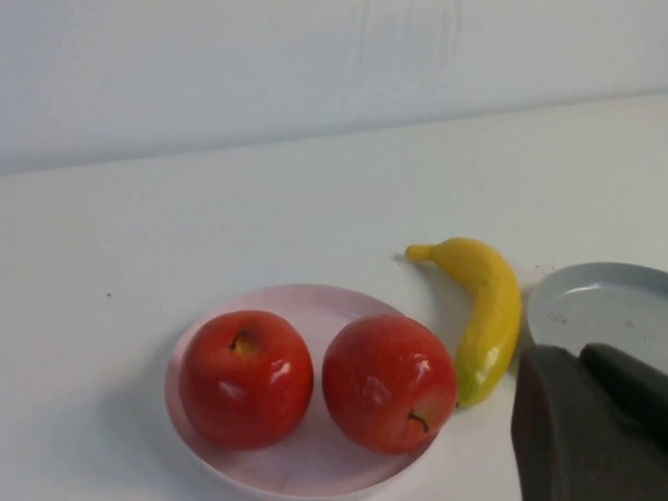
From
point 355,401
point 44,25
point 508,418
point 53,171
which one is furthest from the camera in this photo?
point 53,171

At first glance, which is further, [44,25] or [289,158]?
[289,158]

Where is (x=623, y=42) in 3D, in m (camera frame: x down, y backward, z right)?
(-0.292, -0.856, 0.396)

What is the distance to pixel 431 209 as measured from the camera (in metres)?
0.631

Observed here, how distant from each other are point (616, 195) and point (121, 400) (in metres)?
0.527

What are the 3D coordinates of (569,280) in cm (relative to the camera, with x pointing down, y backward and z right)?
(1.8, -53.2, 20.1)

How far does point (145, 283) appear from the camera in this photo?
51.9 centimetres

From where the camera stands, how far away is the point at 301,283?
526 millimetres

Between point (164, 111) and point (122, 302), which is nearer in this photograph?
point (122, 302)

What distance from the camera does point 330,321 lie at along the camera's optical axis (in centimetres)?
48.7

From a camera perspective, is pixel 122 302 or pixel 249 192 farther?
pixel 249 192

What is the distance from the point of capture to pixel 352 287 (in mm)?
525

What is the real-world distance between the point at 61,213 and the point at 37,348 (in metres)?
0.183

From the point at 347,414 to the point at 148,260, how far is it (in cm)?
26.4

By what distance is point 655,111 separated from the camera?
0.855 m

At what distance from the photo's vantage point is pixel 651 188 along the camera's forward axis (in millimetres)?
681

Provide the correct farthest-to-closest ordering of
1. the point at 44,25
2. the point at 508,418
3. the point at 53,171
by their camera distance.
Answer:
the point at 53,171
the point at 44,25
the point at 508,418

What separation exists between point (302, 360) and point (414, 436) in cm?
7.7

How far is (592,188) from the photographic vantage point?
2.219 ft

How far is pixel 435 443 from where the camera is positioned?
0.400 m

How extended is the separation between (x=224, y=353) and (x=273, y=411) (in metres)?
0.043

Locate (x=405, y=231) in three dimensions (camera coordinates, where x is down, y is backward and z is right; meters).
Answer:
(-0.026, -0.598, 0.072)

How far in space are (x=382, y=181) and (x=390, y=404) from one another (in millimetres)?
371
